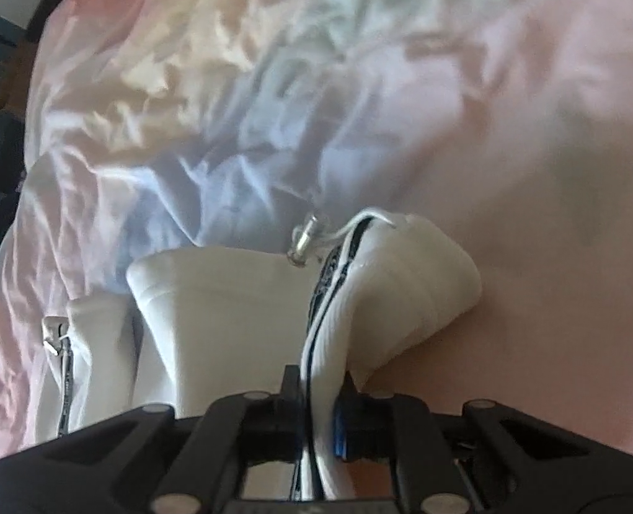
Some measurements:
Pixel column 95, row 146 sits 45.1 centimetres from the camera.
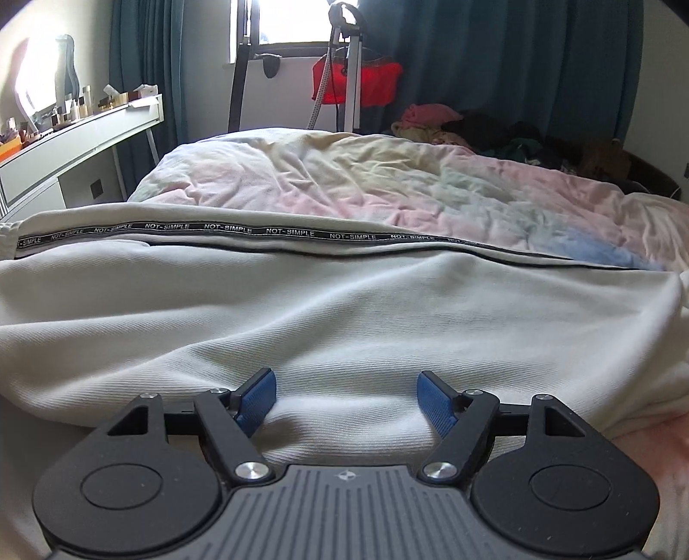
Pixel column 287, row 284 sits 24.2 centimetres from the camera.
